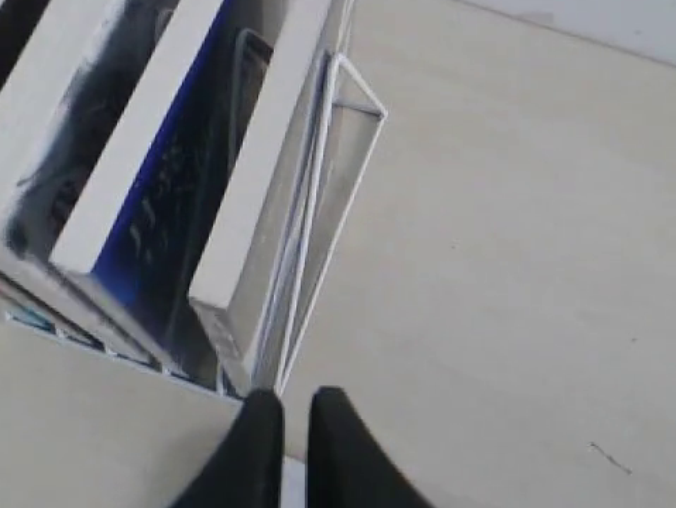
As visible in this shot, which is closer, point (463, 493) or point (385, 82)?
point (463, 493)

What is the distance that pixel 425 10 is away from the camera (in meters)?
0.446

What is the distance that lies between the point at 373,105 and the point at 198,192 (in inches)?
7.96

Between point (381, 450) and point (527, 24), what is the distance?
39.9 cm

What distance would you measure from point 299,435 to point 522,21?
28.5cm

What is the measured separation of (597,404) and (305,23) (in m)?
0.259

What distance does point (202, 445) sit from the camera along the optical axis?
0.094m

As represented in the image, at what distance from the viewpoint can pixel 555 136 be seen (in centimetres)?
41.3

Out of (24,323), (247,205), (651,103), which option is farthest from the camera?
(651,103)

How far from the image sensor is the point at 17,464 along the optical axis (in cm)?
35.4

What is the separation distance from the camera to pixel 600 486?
1.136 feet

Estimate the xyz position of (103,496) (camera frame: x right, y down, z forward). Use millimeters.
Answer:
(-119, 122, 348)

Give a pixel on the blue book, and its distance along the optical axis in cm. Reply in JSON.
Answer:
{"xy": [185, 178], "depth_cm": 22.8}

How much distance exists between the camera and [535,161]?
408 mm

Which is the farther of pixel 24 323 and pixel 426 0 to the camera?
pixel 426 0

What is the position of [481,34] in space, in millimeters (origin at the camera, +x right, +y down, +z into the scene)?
(89, -136, 439)

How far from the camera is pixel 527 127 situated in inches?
16.35

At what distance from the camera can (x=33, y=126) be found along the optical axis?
0.187m
